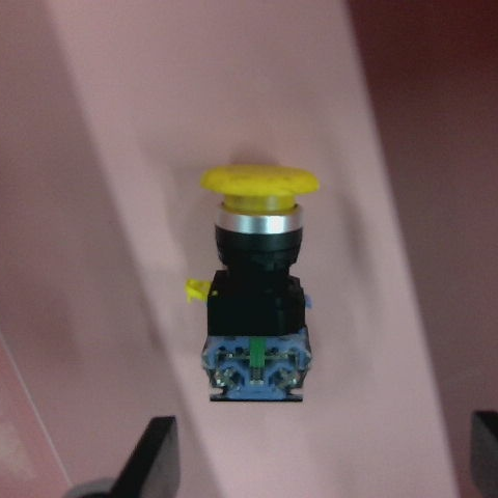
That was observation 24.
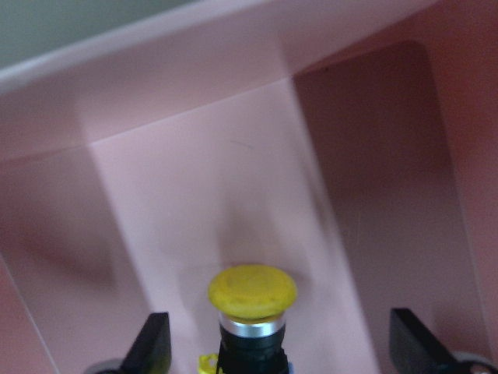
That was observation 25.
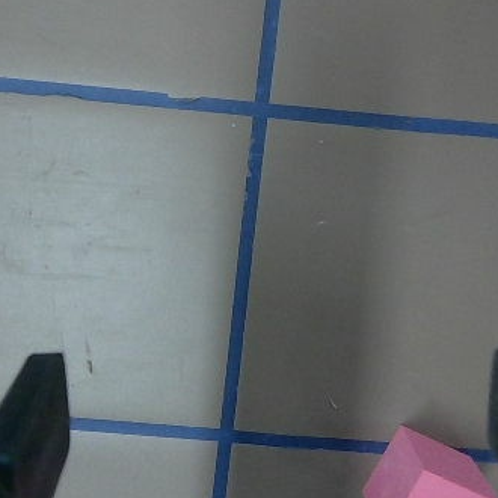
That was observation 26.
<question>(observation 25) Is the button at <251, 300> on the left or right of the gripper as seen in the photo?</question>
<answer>left</answer>
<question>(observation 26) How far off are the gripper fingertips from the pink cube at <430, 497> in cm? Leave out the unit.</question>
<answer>36</answer>
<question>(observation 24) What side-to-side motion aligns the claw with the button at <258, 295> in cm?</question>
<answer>left: 2</answer>
